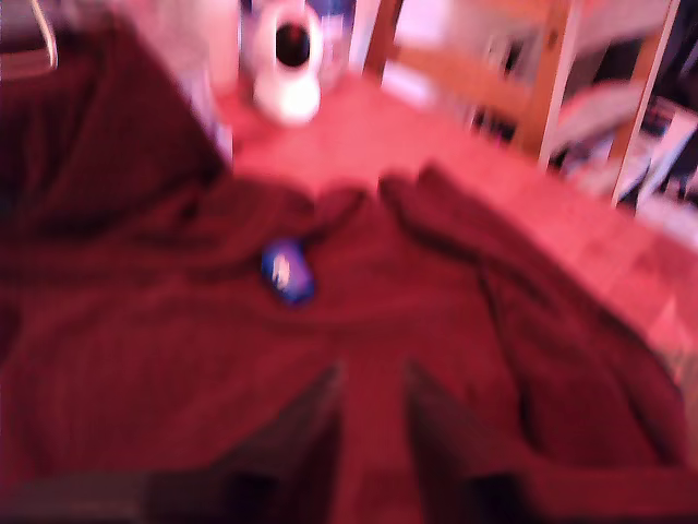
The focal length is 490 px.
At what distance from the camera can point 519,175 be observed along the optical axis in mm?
606

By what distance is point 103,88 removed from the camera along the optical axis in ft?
1.191

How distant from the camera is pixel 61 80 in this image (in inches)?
13.99

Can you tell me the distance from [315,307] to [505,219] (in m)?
0.216

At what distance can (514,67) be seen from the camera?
1.462 m

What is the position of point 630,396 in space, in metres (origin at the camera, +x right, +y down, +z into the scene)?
(0.198, 0.093, 0.352)

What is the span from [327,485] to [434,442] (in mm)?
27

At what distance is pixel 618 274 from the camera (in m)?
0.485

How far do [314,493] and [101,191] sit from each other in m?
0.355

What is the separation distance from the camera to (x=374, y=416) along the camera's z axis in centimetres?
32.6

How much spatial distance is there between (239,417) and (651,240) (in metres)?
0.473

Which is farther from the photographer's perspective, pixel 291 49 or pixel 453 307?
pixel 291 49

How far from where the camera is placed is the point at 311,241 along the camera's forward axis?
17.07 inches

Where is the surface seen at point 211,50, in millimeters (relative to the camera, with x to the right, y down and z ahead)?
(-175, -266, 611)

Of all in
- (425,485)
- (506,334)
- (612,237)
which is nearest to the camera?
(425,485)

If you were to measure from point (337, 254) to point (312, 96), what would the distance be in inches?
11.12

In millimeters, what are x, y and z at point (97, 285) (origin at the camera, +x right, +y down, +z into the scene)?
(-192, 15, 373)

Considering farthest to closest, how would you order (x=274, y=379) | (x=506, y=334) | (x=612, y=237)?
(x=612, y=237) → (x=506, y=334) → (x=274, y=379)

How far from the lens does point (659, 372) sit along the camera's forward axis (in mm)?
367

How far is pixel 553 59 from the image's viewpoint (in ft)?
2.060

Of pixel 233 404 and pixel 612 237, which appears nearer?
pixel 233 404

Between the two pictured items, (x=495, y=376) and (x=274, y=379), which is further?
(x=495, y=376)

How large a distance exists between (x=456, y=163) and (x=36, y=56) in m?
0.437
